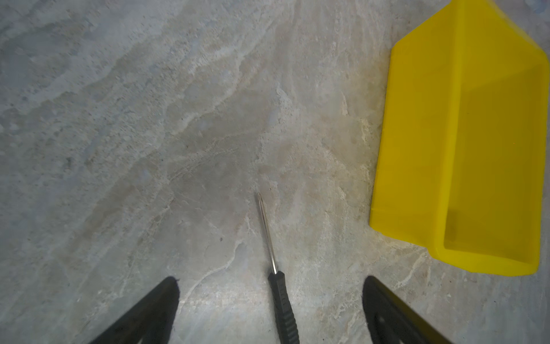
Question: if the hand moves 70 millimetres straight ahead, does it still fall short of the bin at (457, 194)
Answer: Yes

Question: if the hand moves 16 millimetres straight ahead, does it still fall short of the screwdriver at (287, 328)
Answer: Yes

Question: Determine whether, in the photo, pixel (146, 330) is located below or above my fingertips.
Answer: Below

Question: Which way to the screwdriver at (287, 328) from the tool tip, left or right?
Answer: right

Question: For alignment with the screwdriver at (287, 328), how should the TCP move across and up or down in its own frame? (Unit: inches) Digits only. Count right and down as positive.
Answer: [+1, +4]

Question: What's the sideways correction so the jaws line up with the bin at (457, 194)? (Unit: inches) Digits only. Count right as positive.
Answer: +11

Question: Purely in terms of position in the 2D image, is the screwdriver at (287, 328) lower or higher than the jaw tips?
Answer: Lower

